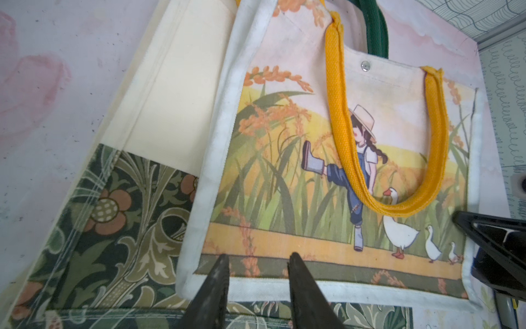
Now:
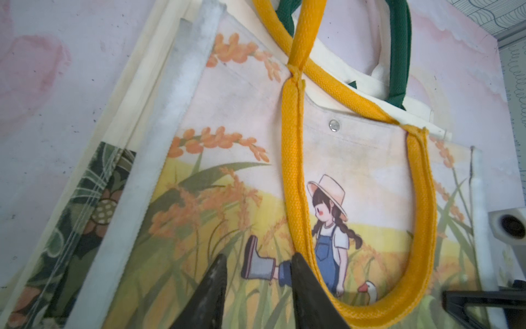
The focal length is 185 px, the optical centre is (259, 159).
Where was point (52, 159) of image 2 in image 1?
[55, 166]
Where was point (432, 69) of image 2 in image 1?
hidden
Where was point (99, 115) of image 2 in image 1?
[98, 125]
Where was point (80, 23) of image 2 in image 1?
[79, 43]
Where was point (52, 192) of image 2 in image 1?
[56, 196]
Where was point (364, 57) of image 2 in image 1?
hidden
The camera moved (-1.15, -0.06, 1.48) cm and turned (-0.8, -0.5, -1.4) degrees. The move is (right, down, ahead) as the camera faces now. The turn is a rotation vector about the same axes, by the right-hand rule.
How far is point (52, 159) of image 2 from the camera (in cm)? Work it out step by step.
In image 1: (55, 166)
Lens distortion: small
Corrected for the turn = (55, 166) rotated by (0.8, 0.5, 1.4) degrees = (59, 158)
Parallax in x = 59 − 52 = 7 px, too small to triangulate
Depth ≈ 12.3 cm
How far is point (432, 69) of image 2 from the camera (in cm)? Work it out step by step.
In image 1: hidden, so can't triangulate
Depth ≈ 32.9 cm
